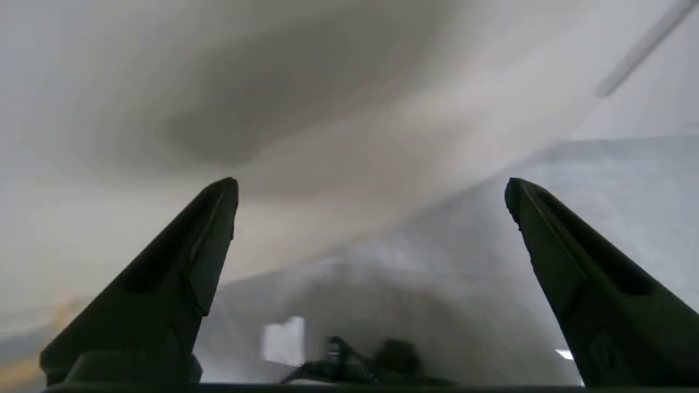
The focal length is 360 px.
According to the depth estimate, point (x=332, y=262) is 0.784m from the camera.
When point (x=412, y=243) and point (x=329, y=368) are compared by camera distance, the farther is point (x=412, y=243).
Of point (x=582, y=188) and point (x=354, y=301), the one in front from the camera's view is point (x=582, y=188).
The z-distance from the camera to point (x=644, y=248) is 0.579m.
